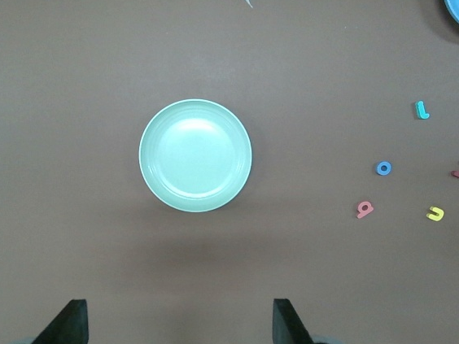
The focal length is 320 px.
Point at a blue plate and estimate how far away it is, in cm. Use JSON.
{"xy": [195, 145], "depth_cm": 56.5}
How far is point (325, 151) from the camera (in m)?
0.566
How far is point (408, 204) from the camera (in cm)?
57.9
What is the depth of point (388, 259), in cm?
59.7
